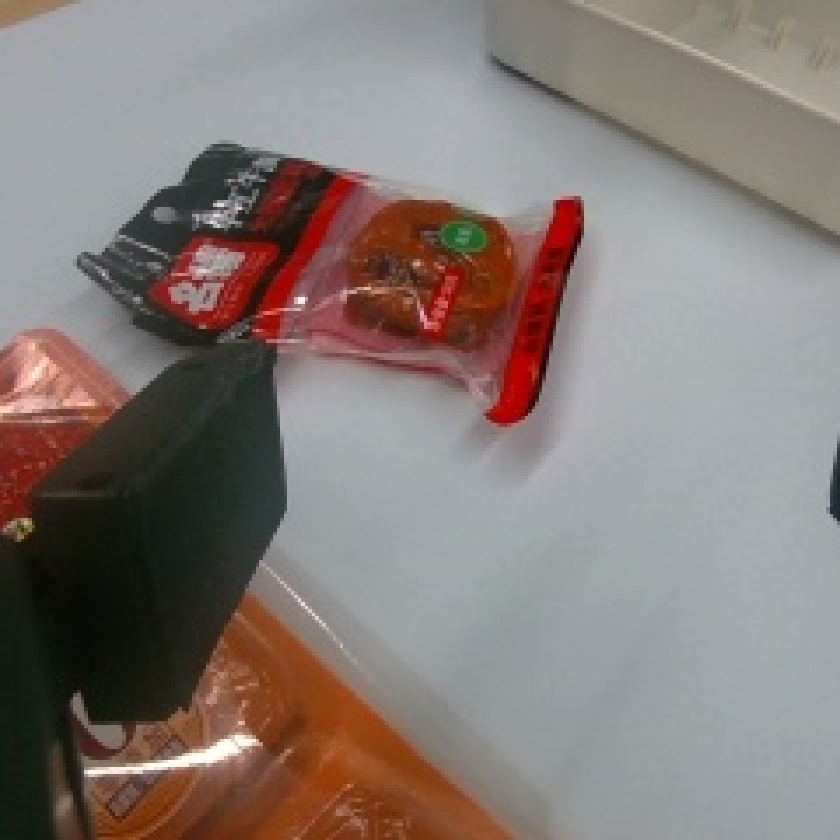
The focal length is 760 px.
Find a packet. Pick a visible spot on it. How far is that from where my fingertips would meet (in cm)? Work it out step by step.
Where the fingertips would meet: at (548, 387), depth: about 10.8 cm
Packet: at (309, 257), depth: about 25.8 cm
Forward = object depth - fingertip depth = 25.8 - 10.8 = 15.0 cm
Right of the fingertips: about -7.4 cm
Down from the fingertips: about -5.1 cm
Distance = sqrt(forward^2 + right^2 + down^2) = sqrt(15.0^2 + (-7.4)^2 + (-5.1)^2) = 17.5 cm
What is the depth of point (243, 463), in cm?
9.1
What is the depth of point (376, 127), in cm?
33.2
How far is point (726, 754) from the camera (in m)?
0.196
